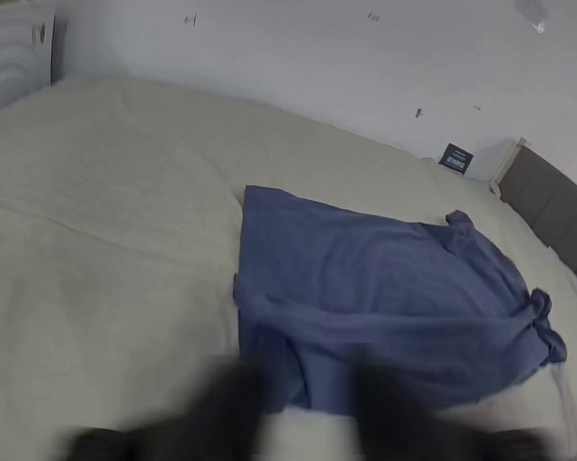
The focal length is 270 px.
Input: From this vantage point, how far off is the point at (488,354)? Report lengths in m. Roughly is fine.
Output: roughly 0.27 m
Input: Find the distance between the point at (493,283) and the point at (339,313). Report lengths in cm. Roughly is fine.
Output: roughly 37 cm
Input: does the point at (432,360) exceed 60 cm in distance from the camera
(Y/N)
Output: N
